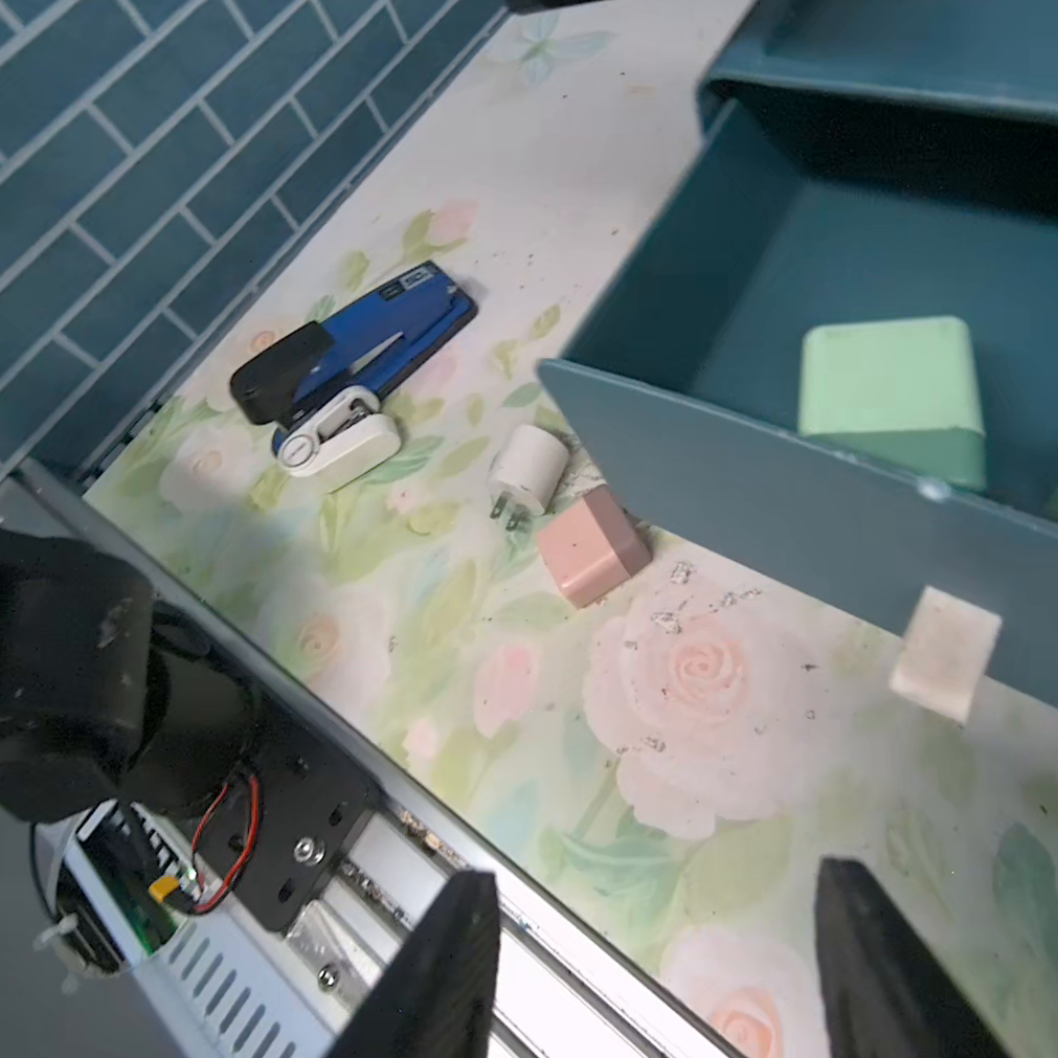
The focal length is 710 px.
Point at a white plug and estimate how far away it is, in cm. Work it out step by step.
Position in the image: (530, 468)
Endpoints: (502, 520), (547, 430)
Size in pixels = √((547 − 502)² + (520 − 430)²) = 101 px
Actual size ≈ 5.8 cm
Depth = focal length × actual size / size in pixels = 710 × 5.8 / 101 = 40.8 cm
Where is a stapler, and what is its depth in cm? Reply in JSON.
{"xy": [352, 349], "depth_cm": 44.1}
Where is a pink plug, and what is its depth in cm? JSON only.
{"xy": [589, 547], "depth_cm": 34.8}
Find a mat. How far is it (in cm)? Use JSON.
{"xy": [712, 687], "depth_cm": 32.8}
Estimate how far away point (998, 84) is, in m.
0.14
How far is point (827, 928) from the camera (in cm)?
8.9
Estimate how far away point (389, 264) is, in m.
0.53
